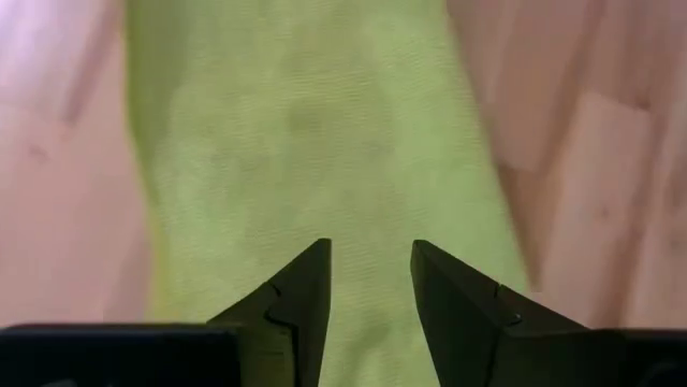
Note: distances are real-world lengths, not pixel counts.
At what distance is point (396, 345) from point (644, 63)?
0.18 m

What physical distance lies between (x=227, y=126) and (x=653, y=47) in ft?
0.70

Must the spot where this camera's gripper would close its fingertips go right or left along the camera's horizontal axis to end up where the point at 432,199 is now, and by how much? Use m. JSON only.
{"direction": "right", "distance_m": 0.029}

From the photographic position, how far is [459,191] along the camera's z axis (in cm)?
15.9

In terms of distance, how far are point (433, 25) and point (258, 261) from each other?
0.14 metres

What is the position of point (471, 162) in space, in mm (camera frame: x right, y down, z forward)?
(58, -16, 161)

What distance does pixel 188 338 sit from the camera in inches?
1.36

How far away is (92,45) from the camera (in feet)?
0.51

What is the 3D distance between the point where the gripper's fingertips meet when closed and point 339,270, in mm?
45

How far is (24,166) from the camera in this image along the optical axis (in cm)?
14.8

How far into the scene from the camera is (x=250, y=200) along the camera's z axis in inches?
5.99

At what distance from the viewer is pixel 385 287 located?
15.1 centimetres

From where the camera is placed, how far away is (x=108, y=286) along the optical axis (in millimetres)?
144

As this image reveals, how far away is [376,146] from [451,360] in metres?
0.10

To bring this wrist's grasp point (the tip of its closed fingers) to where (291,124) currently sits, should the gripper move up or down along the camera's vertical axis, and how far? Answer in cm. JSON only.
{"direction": "up", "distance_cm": 5.2}

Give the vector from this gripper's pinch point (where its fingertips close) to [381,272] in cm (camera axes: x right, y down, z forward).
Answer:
(0.5, 1.4, 4.2)

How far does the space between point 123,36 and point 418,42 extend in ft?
0.45

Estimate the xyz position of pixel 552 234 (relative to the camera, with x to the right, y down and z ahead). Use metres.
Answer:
(0.095, 0.018, 0.159)

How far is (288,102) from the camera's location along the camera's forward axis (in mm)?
158

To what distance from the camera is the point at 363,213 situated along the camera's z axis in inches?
6.08

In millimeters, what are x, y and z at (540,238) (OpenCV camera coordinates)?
(89, 19, 158)
